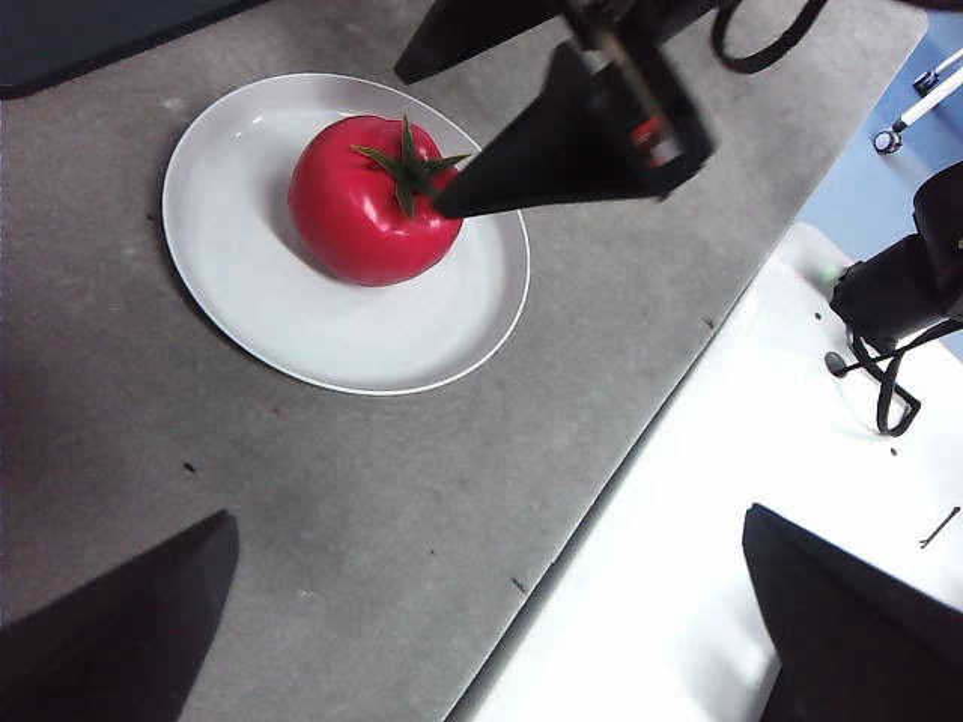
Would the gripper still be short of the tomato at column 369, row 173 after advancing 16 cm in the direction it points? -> yes
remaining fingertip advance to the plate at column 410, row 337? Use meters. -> 0.231 m
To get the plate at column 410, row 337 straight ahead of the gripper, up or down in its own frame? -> down
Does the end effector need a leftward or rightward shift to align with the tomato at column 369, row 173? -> left
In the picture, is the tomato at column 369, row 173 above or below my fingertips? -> above
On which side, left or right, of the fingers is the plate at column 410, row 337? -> left
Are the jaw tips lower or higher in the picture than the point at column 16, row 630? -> higher
